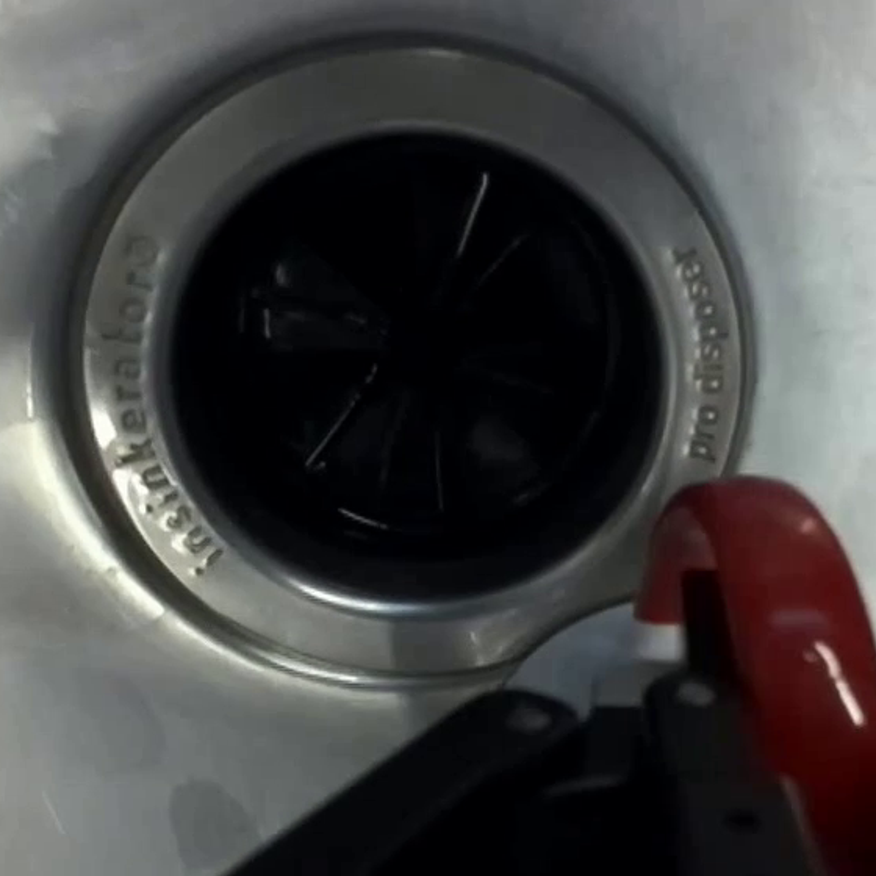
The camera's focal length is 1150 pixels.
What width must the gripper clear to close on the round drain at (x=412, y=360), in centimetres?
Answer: about 11.3 centimeters
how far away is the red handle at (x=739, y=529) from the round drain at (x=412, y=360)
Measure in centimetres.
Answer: about 9.4 centimeters
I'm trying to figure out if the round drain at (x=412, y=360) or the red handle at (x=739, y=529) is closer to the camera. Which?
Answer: the red handle
